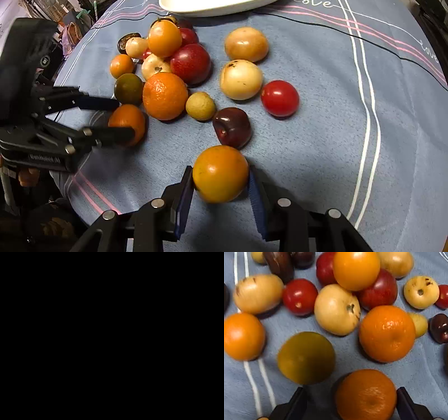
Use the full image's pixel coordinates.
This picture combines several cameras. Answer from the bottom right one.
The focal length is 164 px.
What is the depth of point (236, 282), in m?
0.13
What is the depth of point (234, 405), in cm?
10.4
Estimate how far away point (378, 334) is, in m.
0.12
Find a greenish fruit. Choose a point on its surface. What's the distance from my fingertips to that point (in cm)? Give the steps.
Where the fingertips would meet: pixel (349, 389), depth ≈ 13.1 cm
Greenish fruit: pixel (306, 358), depth ≈ 10.3 cm
Forward = object depth − fingertip depth = 10.3 − 13.1 = -2.8 cm
Right of the fingertips ≈ -2.8 cm
Down from the fingertips ≈ -2.8 cm
Distance = √(forward² + right² + down²) = √((-2.8)² + (-2.8)² + (-2.8)²) = 4.8 cm
